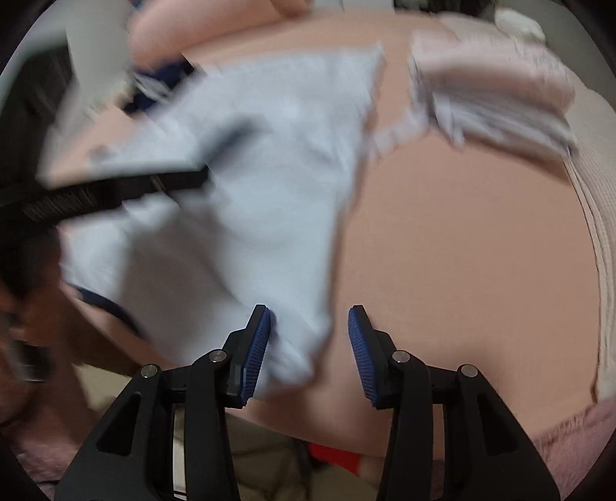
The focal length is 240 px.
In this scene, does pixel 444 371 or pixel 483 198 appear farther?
pixel 483 198

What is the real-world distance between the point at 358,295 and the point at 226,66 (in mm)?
619

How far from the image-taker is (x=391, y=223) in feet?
0.572

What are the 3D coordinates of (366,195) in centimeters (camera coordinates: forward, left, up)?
(18.8, -4.9, 5.1)

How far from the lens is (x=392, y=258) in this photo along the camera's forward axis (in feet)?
0.536

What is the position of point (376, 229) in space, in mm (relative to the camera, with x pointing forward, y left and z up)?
(174, -52, 21)

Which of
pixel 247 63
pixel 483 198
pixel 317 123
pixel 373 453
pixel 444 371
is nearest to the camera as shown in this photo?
pixel 444 371

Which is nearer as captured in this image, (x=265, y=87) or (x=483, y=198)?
(x=483, y=198)

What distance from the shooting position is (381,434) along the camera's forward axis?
11.2 cm

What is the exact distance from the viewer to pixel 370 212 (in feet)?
0.594

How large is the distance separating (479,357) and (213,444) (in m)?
0.163

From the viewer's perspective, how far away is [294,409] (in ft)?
0.428

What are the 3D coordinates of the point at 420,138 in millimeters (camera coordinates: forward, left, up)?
(208, -119, 124)

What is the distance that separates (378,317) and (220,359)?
0.352ft

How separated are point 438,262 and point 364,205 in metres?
0.073

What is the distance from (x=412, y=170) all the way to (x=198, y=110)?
1.175 ft

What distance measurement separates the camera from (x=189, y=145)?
0.885 ft

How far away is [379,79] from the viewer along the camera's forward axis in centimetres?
27.4

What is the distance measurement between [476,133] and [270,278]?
0.253m

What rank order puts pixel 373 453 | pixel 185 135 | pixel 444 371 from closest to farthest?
pixel 444 371 → pixel 373 453 → pixel 185 135

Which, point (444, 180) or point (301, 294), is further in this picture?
point (444, 180)

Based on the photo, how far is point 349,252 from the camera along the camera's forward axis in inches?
6.72

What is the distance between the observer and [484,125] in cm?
16.6
